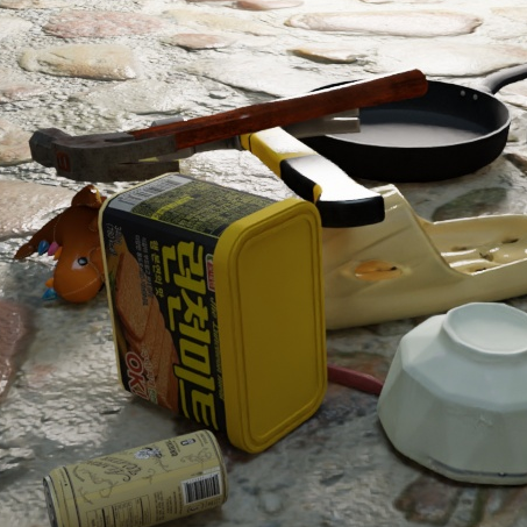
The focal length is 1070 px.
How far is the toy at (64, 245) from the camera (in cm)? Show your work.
Opposite edges: (16, 259), (93, 185)
True size parallel to the image plane ≈ 7.5 cm
Apparent size = √((93 - 16)² + (259 - 185)²) = 107 px
Depth = focal length × true size / apparent size = 1070 × 7.5 / 107 = 75.0 cm
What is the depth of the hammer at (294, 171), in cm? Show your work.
Opposite edges: (242, 134), (371, 223)
True size parallel to the image plane ≈ 11.3 cm
Apparent size = √((371 - 242)² + (223 - 134)²) = 157 px
Depth = focal length × true size / apparent size = 1070 × 11.3 / 157 = 77.0 cm
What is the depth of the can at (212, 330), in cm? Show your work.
Opposite edges: (229, 187), (231, 445)
True size parallel to the image plane ≈ 14.2 cm
Apparent size = √((231 - 229)² + (445 - 187)²) = 258 px
Depth = focal length × true size / apparent size = 1070 × 14.2 / 258 = 58.9 cm
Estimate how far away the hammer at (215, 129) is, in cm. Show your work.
Opposite edges: (32, 157), (423, 94)
True size parallel to the image plane ≈ 28.9 cm
Apparent size = √((423 - 32)² + (157 - 94)²) = 396 px
Depth = focal length × true size / apparent size = 1070 × 28.9 / 396 = 78.1 cm
